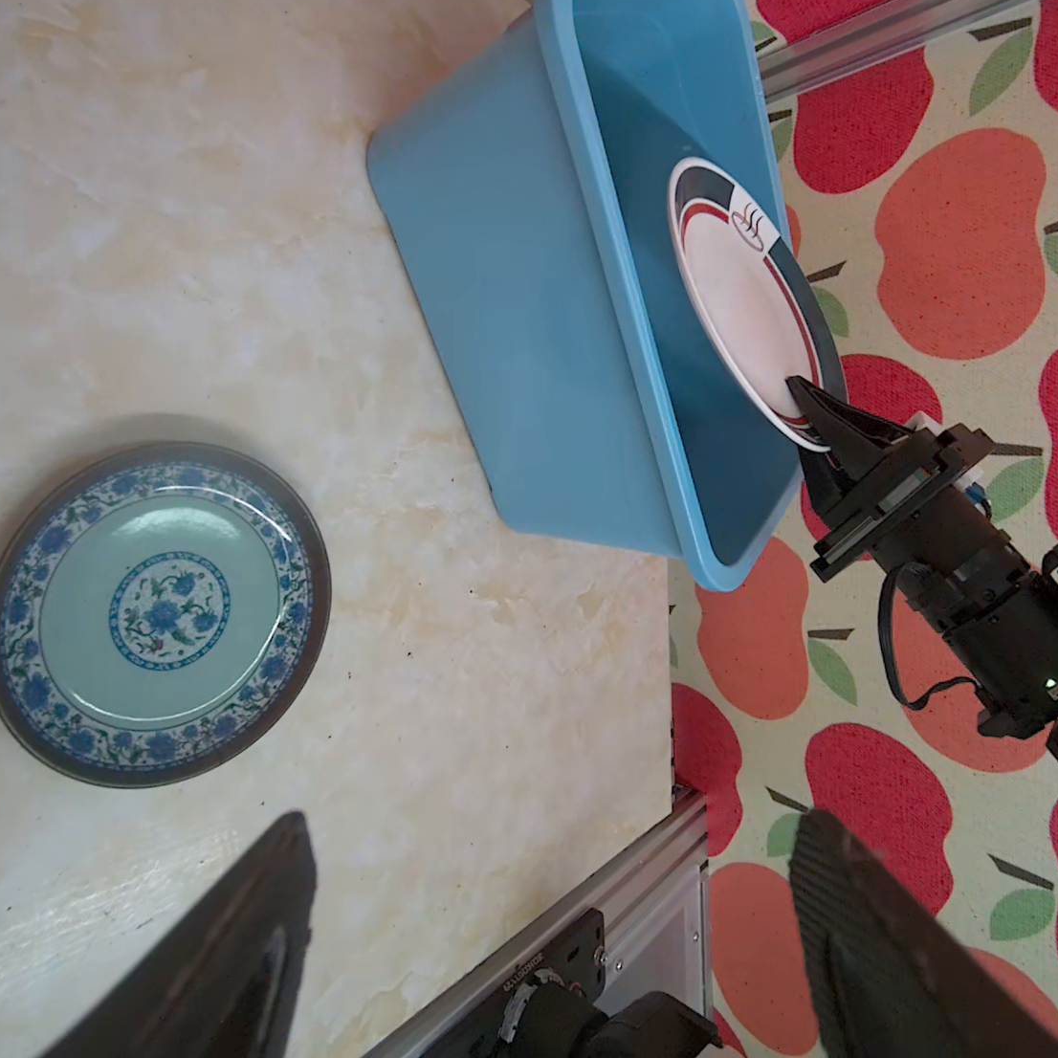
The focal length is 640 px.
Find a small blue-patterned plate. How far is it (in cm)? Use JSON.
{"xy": [160, 586], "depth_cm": 31.5}
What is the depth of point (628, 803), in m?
0.626
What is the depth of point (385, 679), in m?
0.415
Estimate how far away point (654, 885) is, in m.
0.654
